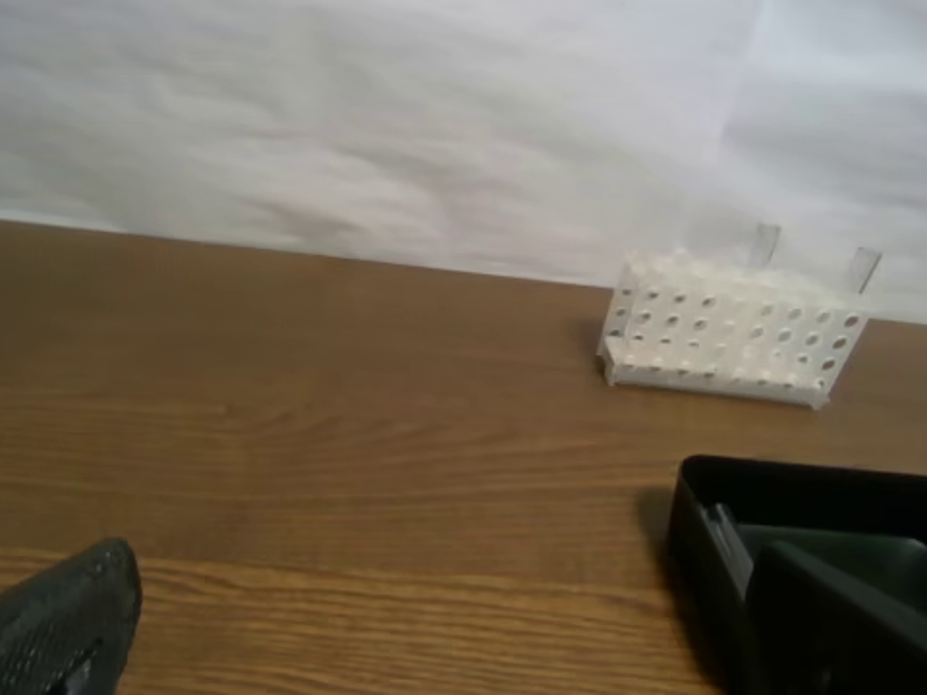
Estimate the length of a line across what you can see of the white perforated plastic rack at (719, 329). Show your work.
Actual size ≈ 18.4 cm
Edge pixels: (615, 296), (864, 325)
Apparent size = √((864 − 615)² + (325 − 296)²) = 251 px
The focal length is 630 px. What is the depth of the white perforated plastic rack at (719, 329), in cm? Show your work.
Distance = focal length × actual size / apparent size = 630 × 18.4 / 251 = 46.2 cm
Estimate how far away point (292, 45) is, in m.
0.529
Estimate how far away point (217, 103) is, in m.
0.553
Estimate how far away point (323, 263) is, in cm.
60.9
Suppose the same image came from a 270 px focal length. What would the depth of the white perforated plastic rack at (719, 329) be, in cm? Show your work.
Distance = focal length × actual size / apparent size = 270 × 18.4 / 251 = 19.8 cm
